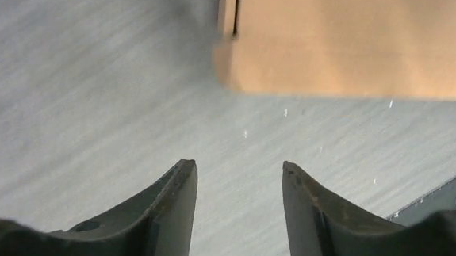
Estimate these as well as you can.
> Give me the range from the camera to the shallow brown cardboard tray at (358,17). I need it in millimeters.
181 mm
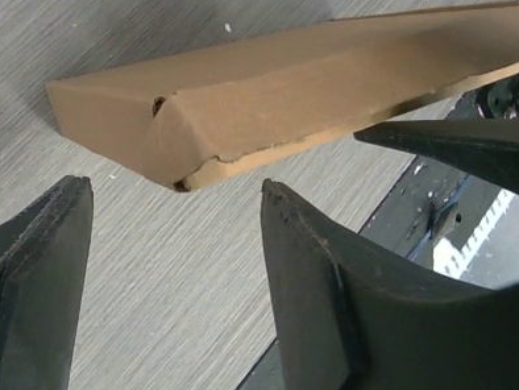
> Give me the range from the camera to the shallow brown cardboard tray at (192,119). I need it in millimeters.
137 mm
